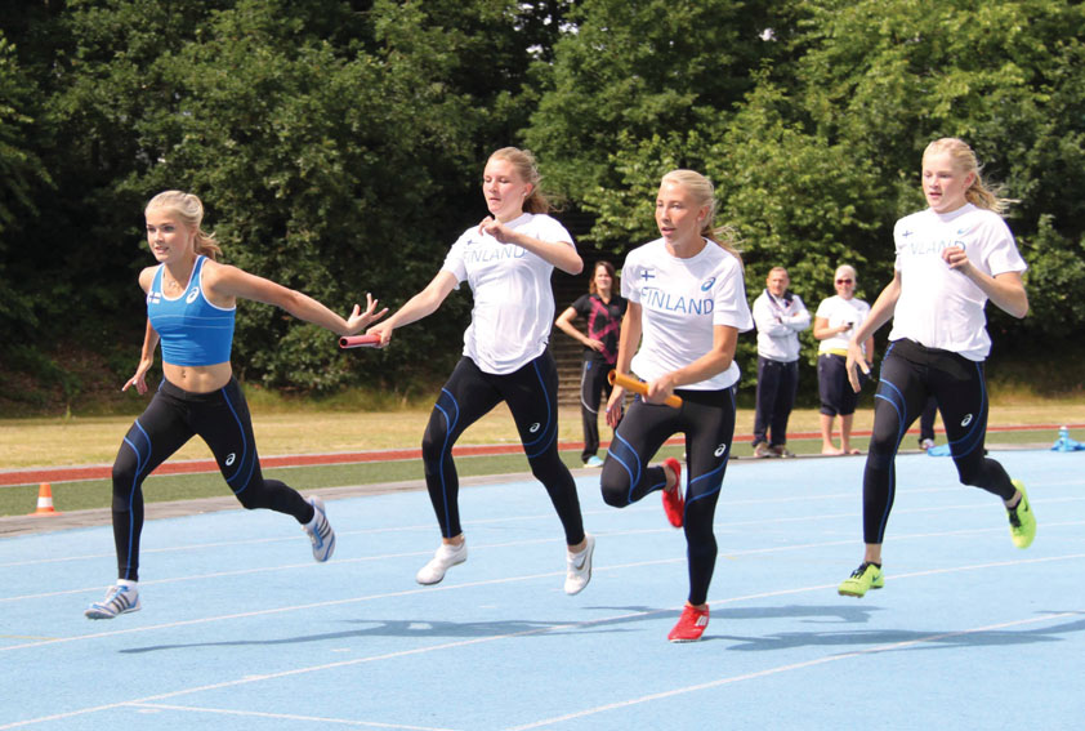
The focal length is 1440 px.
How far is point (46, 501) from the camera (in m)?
11.344
